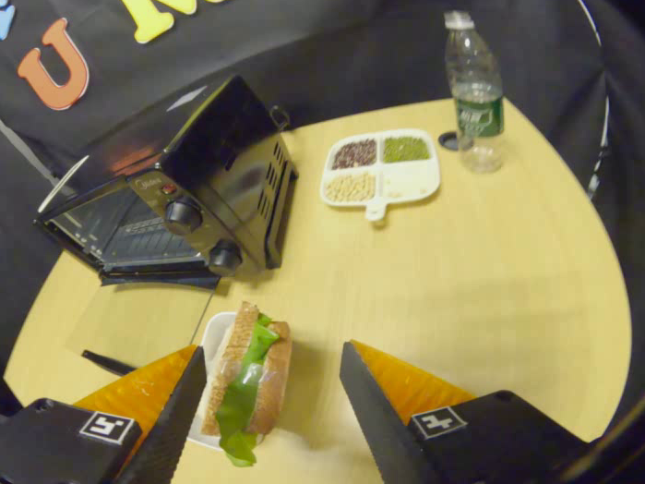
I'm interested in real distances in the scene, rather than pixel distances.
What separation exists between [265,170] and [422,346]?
0.915 ft

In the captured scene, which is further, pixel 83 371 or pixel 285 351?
pixel 83 371

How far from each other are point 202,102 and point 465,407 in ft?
1.144

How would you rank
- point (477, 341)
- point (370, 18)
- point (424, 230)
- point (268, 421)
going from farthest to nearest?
point (370, 18) > point (424, 230) > point (477, 341) > point (268, 421)

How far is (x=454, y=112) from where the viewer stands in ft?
1.400

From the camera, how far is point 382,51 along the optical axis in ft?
1.526

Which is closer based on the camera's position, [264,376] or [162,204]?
[264,376]

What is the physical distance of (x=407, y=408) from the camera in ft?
0.279

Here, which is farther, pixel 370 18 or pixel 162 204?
pixel 370 18

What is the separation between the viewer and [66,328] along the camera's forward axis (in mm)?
428

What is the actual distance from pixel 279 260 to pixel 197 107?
21.4cm

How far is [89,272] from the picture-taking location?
0.526 meters

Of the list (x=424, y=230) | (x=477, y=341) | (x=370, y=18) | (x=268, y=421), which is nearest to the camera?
(x=268, y=421)

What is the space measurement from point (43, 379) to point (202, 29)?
92.1 centimetres

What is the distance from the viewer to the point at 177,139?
0.217m

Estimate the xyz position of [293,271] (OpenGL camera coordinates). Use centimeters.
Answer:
(-3.1, -3.7, -33.2)

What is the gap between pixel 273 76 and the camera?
53.0cm

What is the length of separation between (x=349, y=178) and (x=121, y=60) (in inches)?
25.63

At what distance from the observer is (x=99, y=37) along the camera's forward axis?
1.277ft

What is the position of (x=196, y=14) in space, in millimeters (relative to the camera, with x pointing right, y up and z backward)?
(-227, 534, -394)

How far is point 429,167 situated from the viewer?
342mm

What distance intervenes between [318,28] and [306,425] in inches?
26.82

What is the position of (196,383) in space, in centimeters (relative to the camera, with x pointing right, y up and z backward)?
(-5.3, -7.4, -11.1)
